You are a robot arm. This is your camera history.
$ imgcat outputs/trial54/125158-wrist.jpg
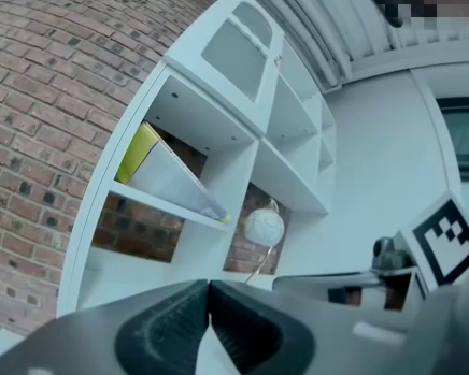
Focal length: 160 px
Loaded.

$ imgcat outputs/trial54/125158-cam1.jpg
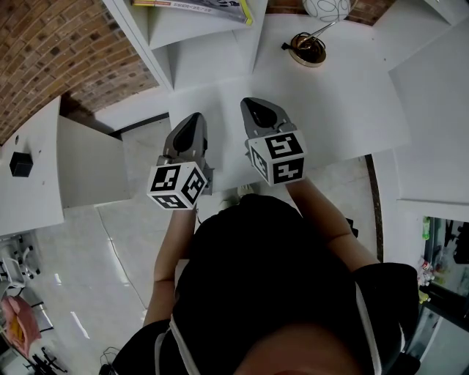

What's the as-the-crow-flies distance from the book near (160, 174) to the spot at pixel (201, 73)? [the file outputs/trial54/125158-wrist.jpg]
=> 231 millimetres
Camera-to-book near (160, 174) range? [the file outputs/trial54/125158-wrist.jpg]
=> 316 millimetres
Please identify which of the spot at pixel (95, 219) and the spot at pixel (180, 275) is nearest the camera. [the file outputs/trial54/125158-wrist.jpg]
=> the spot at pixel (95, 219)
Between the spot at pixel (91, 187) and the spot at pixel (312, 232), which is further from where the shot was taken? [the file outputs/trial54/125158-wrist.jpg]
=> the spot at pixel (312, 232)
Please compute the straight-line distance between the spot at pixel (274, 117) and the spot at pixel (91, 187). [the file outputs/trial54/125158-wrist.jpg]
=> 797 millimetres
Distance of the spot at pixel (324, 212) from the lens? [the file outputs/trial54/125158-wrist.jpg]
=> 901 millimetres
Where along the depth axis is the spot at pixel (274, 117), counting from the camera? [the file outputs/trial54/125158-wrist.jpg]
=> 776 millimetres
